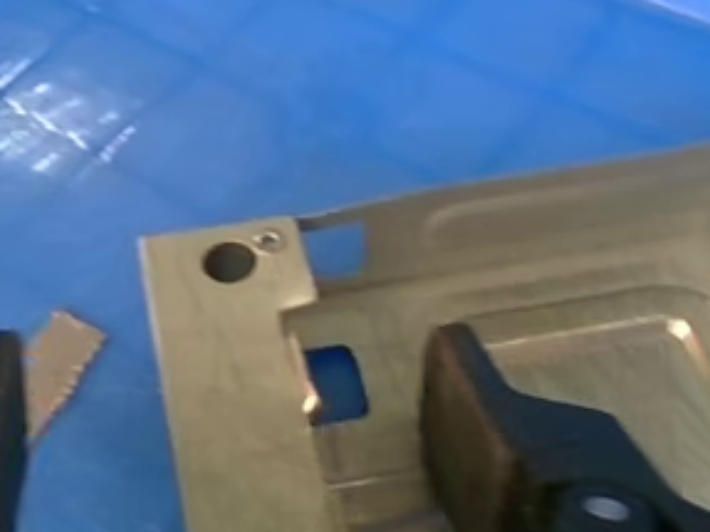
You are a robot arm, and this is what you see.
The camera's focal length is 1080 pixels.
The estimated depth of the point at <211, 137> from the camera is 8.4 in.
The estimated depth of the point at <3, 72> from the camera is 8.9 in.
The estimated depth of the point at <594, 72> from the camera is 8.7 in.
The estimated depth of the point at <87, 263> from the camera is 7.6 in.
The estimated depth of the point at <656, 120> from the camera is 8.4 in.
